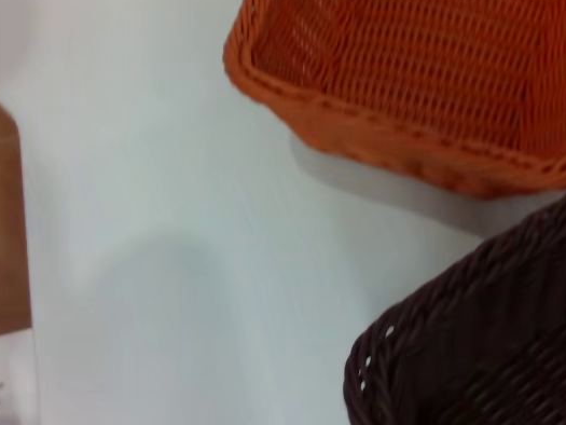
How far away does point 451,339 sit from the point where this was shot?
0.292 metres.
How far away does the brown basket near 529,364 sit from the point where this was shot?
0.337 metres.
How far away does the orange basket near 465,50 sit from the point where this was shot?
0.416 metres.
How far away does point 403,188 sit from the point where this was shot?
0.391 metres.
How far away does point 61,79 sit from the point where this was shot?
0.442 metres.
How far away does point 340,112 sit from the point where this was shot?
0.314 metres.
